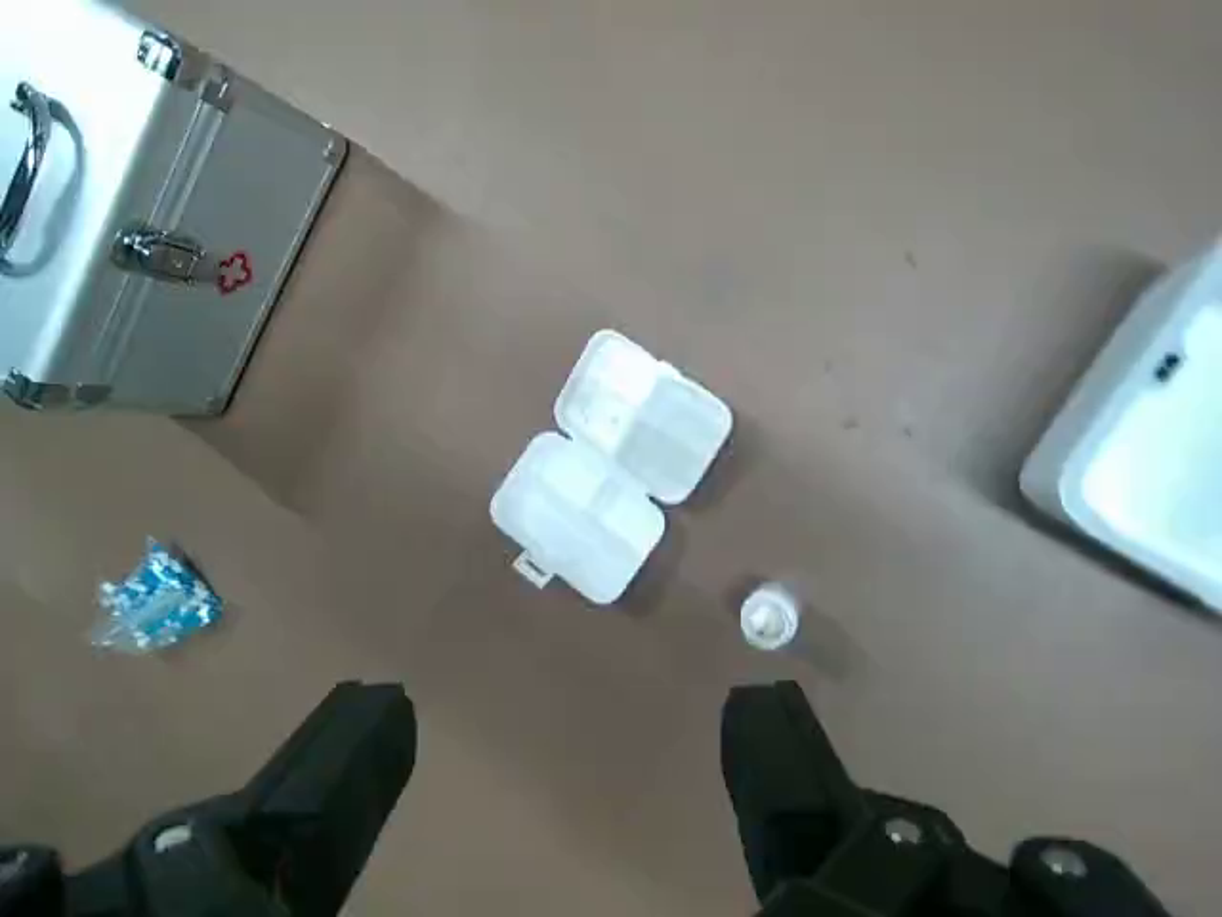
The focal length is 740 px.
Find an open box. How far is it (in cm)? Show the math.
Location: (613, 470)
Edge pixels: (537, 583), (671, 367)
Apparent span = sqrt((671 - 537)^2 + (583 - 367)^2) = 254 px
Real span ≈ 16.3 cm
Depth = focal length * real span / apparent span = 740 * 16.3 / 254 = 47.5 cm
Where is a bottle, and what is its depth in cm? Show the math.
Location: (768, 614)
Edge pixels: (769, 585), (769, 650)
Apparent span = 650 - 585 = 65 px
Real span ≈ 3.7 cm
Depth = focal length * real span / apparent span = 740 * 3.7 / 65 = 42.1 cm
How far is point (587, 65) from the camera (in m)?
0.50
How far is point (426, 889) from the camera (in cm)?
55.4
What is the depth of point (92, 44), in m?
0.43
